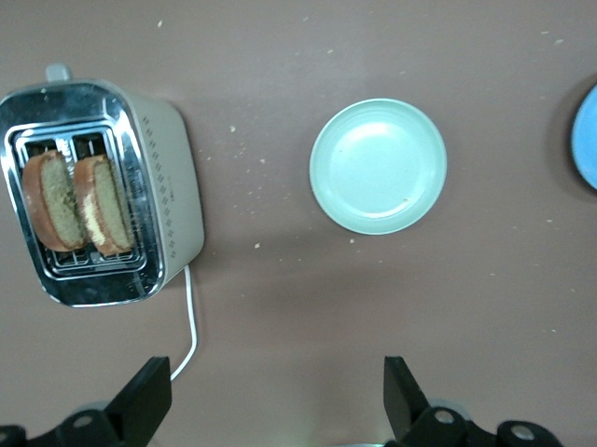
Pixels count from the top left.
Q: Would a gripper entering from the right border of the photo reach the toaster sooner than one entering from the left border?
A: No.
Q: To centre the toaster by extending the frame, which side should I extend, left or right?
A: Left.
